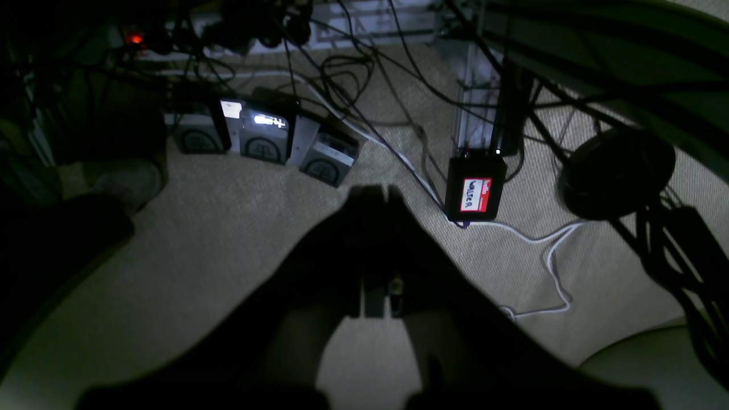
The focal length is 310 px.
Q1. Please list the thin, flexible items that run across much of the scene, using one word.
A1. Cables

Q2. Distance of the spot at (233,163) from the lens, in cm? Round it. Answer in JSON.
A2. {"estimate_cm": 64}

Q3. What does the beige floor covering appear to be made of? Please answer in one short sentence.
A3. It appears to be made of woven carpet fabric.

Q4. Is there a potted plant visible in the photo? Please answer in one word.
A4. No

